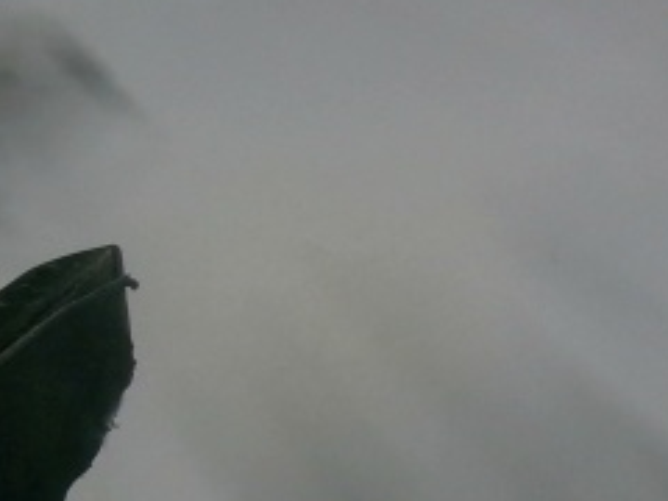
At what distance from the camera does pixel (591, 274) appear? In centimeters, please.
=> 24.9 centimeters
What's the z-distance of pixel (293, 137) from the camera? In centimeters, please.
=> 33.0 centimeters
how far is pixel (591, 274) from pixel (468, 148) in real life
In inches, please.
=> 3.8 inches
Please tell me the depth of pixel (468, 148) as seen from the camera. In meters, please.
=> 0.310 meters
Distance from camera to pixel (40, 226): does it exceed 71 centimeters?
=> no
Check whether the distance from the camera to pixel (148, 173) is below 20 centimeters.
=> no
